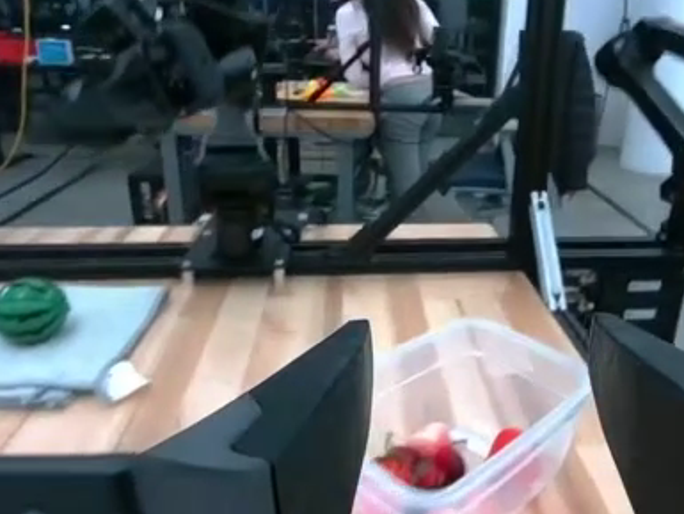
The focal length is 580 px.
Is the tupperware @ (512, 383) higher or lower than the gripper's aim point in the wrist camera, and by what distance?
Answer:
0.193 m down
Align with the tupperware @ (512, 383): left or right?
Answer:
right
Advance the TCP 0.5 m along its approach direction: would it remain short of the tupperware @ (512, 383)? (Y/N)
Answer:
N
